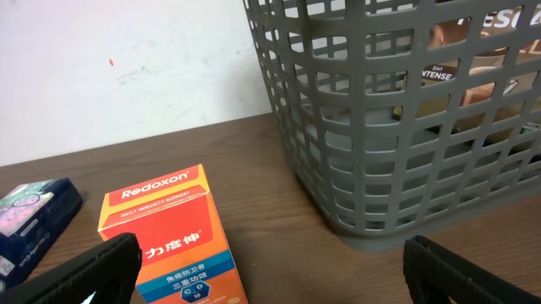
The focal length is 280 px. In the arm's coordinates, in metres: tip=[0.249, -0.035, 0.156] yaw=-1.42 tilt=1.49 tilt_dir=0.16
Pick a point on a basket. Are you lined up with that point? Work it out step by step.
Basket: pixel (398, 127)
Going straight down, the gripper lands: below the image
Error right in the image: about 0.083 m
Error up in the image: about 0.098 m
Image right, in the arm's axes = (cos(yaw), sin(yaw)) = (cos(-1.42), sin(-1.42)) = (0.150, -0.989)
Image up, in the arm's axes = (-sin(yaw), cos(yaw)) = (0.989, 0.150)
Move = error right * image right + error up * image up = 0.083 * (0.150, -0.989) + 0.098 * (0.989, 0.150) = (0.109, -0.067) m
New position = tip + move = (0.249, -0.035) + (0.109, -0.067) = (0.358, -0.102) m
Distance to move = sqrt(0.109^2 + (-0.067)^2) = 0.128 m
Lined up (within 0.02 m)? 0.128 >= 0.02, so no
